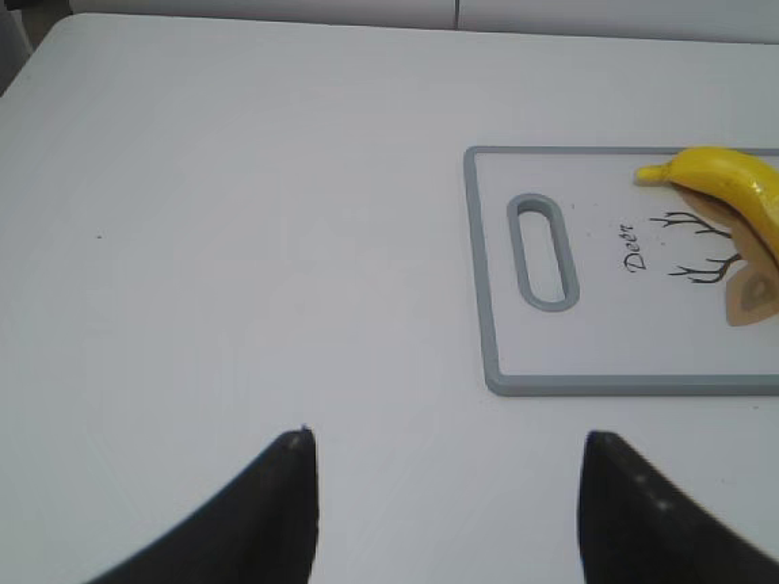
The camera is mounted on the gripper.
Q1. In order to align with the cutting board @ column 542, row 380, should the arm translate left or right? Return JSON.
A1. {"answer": "right"}

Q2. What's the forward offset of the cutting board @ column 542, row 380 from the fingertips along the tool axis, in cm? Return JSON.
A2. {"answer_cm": 25.2}

